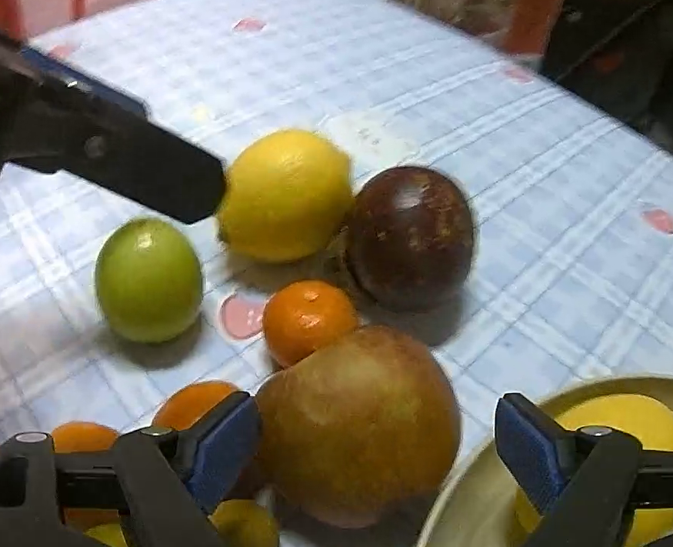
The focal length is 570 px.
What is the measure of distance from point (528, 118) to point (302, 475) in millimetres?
318

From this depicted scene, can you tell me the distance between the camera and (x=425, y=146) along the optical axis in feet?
1.117

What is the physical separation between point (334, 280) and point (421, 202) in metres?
0.061

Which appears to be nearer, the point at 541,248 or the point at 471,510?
the point at 471,510

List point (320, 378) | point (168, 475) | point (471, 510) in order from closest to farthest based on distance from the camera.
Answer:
point (168, 475)
point (320, 378)
point (471, 510)

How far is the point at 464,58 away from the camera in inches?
17.06

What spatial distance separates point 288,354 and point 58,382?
9.6 centimetres

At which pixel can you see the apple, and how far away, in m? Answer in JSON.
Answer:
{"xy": [360, 424], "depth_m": 0.136}

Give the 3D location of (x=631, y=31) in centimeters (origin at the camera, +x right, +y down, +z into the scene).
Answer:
(56.8, -47.1, 94.2)

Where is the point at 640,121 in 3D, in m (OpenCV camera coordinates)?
(0.621, -0.312, 1.036)

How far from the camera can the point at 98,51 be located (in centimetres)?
40.2

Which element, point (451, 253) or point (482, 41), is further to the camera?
point (482, 41)

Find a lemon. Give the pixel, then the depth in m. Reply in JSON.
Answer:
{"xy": [638, 411], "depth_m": 0.158}

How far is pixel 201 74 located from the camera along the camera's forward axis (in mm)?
382

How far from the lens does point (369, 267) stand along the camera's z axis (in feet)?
0.752

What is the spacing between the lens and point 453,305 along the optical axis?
257 millimetres

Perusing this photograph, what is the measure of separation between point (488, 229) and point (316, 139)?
0.106 meters

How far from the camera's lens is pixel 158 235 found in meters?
0.213

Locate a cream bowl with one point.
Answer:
(456, 492)

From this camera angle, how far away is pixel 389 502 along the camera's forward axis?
5.47 inches
